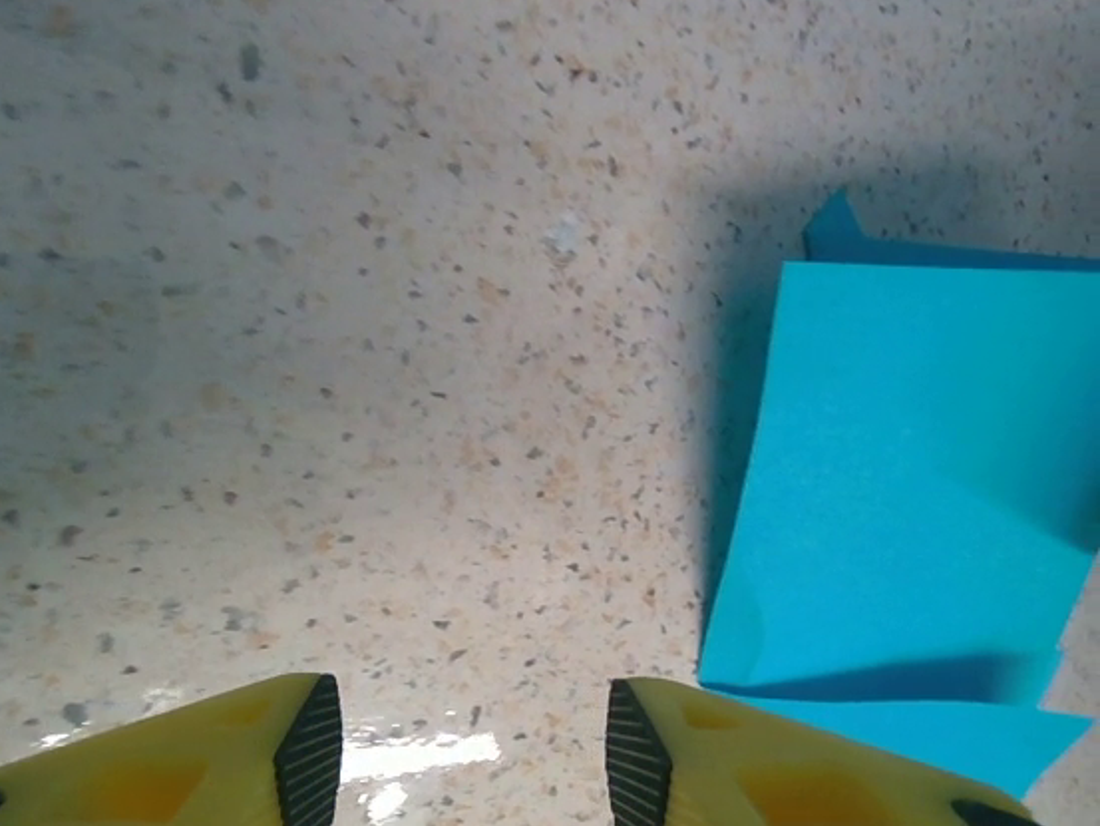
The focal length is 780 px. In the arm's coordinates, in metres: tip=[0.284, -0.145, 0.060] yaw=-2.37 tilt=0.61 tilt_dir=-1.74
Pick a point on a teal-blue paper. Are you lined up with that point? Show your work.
Teal-blue paper: pixel (916, 528)
Where the gripper would land if lowered vertically: (333, 588)
Gap right in the image ≈ 0.128 m
Gap up in the image ≈ 0.001 m
Image right, in the arm's axes = (cos(yaw), sin(yaw)) = (cos(-2.37), sin(-2.37)) = (-0.717, -0.697)
Image up, in the arm's axes = (-sin(yaw), cos(yaw)) = (0.697, -0.717)
Move = gap right · image right + gap up · image up = 0.128 · (-0.717, -0.697) + 0.001 · (0.697, -0.717) = (-0.091, -0.090) m
Target = tip + move = (0.284, -0.145) + (-0.091, -0.090) = (0.193, -0.235) m
Length of the move = √((-0.091)² + (-0.090)²) = 0.128 m
Lined up (within 0.02 m)? 0.128 ≥ 0.02, so no
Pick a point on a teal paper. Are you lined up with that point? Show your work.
Teal paper: pixel (995, 745)
Where the gripper would land if lowered vertically: (333, 588)
Gap right in the image ≈ 0.177 m
Gap up in the image ≈ -0.066 m
Image right, in the arm's axes = (cos(yaw), sin(yaw)) = (cos(-2.37), sin(-2.37)) = (-0.717, -0.697)
Image up, in the arm's axes = (-sin(yaw), cos(yaw)) = (0.697, -0.717)
Move = gap right · image right + gap up · image up = 0.177 · (-0.717, -0.697) + (-0.066) · (0.697, -0.717) = (-0.173, -0.076) m
Target = tip + move = (0.284, -0.145) + (-0.173, -0.076) = (0.111, -0.221) m
Length of the move = √((-0.173)² + (-0.076)²) = 0.189 m
Lined up (within 0.02 m)? 0.189 ≥ 0.02, so no
